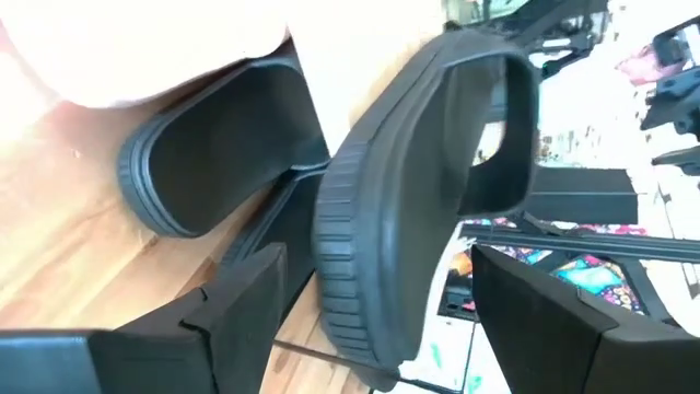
Can you tell if the surface at (96, 175) is closer to the camera than the surface at (503, 298)? Write 1 for yes and 0 for no.

0

If you measured from the camera, would the surface at (333, 71) or the surface at (240, 139) be closer?

The surface at (333, 71).

Based on this photo, what's the distance between the surface at (96, 175) and the surface at (253, 187), in centimetres? Don't use digits.

Ten centimetres.

the depth at the surface at (62, 252), in centimetres? Don't use digits.

Nineteen centimetres.

i need the depth for the surface at (253, 187)
Measure in centimetres. Don't use digits.

Twenty-seven centimetres.

What's the depth of the surface at (550, 236) in this frame, in centimetres? Don't use digits.

Sixty-five centimetres.

